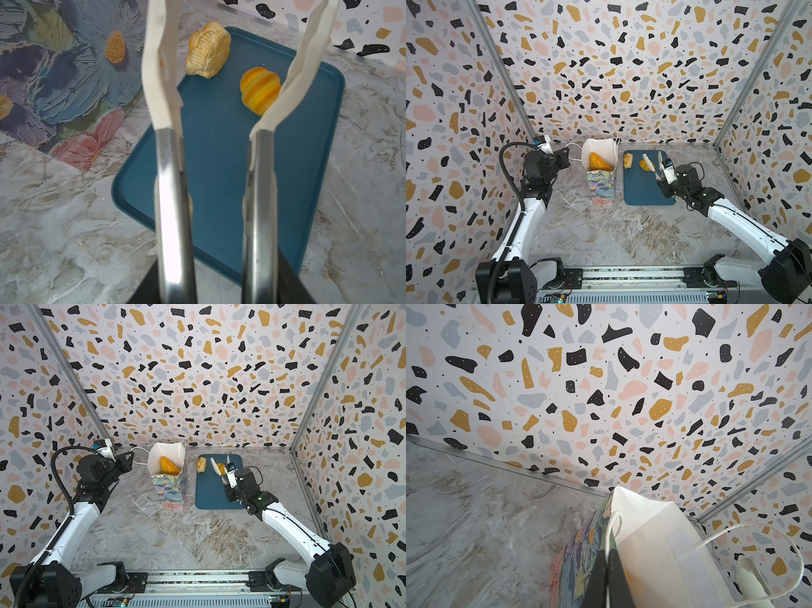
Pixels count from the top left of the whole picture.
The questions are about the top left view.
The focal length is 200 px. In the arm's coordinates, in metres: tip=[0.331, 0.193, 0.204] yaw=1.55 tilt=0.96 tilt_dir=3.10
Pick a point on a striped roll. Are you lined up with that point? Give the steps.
Striped roll: pixel (260, 90)
Spot straight below the gripper: (215, 244)
Error right in the image: about 0.067 m
Error up in the image: about 0.193 m
Image right, in the arm's axes = (cos(yaw), sin(yaw)) = (cos(1.55), sin(1.55)) = (0.021, 1.000)
Image up, in the arm's axes = (-sin(yaw), cos(yaw)) = (-1.000, 0.021)
Move = error right * image right + error up * image up = 0.067 * (0.021, 1.000) + 0.193 * (-1.000, 0.021) = (-0.192, 0.071) m
Goal = tip + move = (0.331, 0.193) + (-0.192, 0.071) = (0.139, 0.264) m
Length of the move = sqrt((-0.192)^2 + 0.071^2) = 0.205 m
Lined up (within 0.02 m)? 0.205 >= 0.02, so no
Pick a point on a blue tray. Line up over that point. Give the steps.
Blue tray: pixel (218, 145)
Spot straight below the gripper: (215, 244)
Error right in the image: about 0.003 m
Error up in the image: about 0.127 m
Image right, in the arm's axes = (cos(yaw), sin(yaw)) = (cos(1.55), sin(1.55)) = (0.021, 1.000)
Image up, in the arm's axes = (-sin(yaw), cos(yaw)) = (-1.000, 0.021)
Move = error right * image right + error up * image up = 0.003 * (0.021, 1.000) + 0.127 * (-1.000, 0.021) = (-0.127, 0.006) m
Goal = tip + move = (0.331, 0.193) + (-0.127, 0.006) = (0.204, 0.199) m
Length of the move = sqrt((-0.127)^2 + 0.006^2) = 0.127 m
Already lined up (within 0.02 m)? 0.127 >= 0.02, so no
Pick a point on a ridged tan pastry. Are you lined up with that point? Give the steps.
Ridged tan pastry: pixel (208, 50)
Spot straight below the gripper: (215, 244)
Error right in the image: about -0.013 m
Error up in the image: about 0.243 m
Image right, in the arm's axes = (cos(yaw), sin(yaw)) = (cos(1.55), sin(1.55)) = (0.021, 1.000)
Image up, in the arm's axes = (-sin(yaw), cos(yaw)) = (-1.000, 0.021)
Move = error right * image right + error up * image up = -0.013 * (0.021, 1.000) + 0.243 * (-1.000, 0.021) = (-0.243, -0.008) m
Goal = tip + move = (0.331, 0.193) + (-0.243, -0.008) = (0.088, 0.185) m
Length of the move = sqrt((-0.243)^2 + (-0.008)^2) = 0.243 m
Lined up (within 0.02 m)? 0.243 >= 0.02, so no
